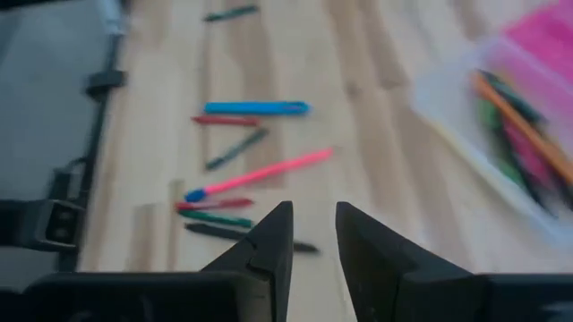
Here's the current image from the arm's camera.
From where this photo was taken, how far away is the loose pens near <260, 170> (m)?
0.334 meters
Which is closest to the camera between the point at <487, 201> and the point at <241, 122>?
the point at <487, 201>
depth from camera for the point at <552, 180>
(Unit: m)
0.288 meters
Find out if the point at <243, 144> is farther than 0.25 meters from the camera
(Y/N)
Y
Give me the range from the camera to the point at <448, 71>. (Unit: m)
0.368 meters
